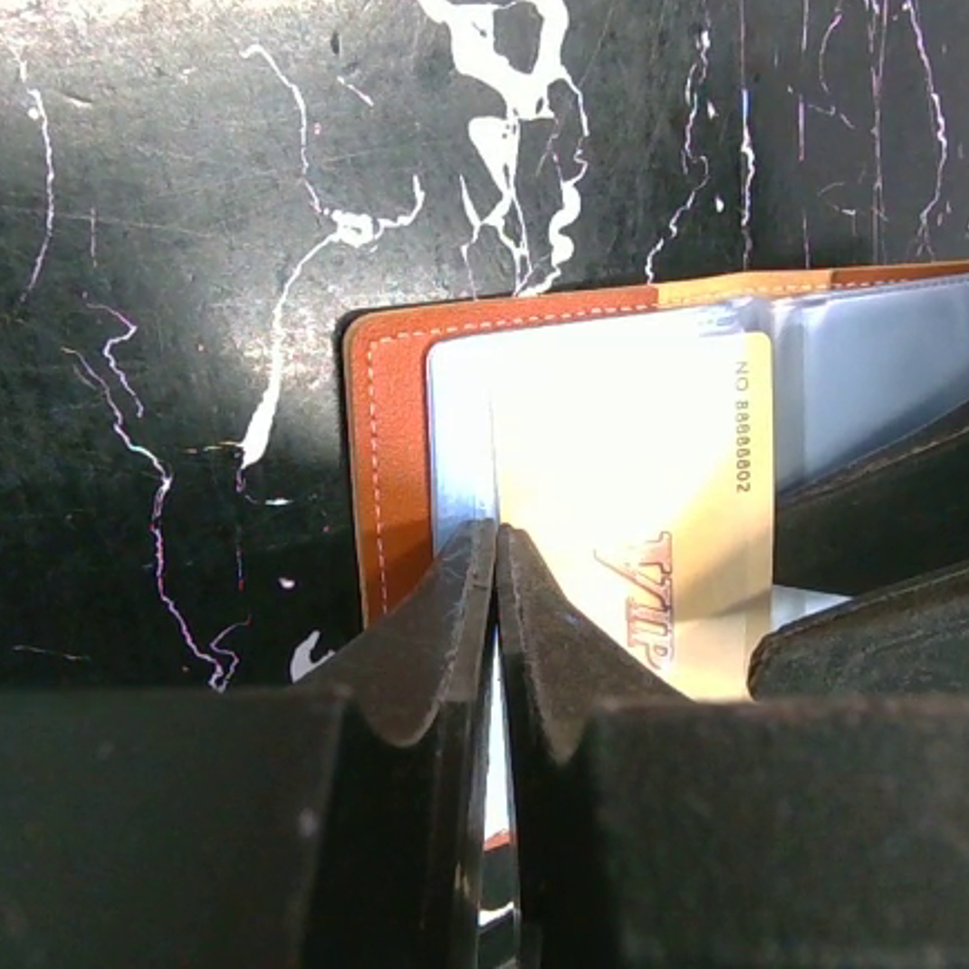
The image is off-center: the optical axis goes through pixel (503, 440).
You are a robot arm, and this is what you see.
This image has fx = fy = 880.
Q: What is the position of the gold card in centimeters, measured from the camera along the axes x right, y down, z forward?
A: [2.3, 0.1, 15.5]
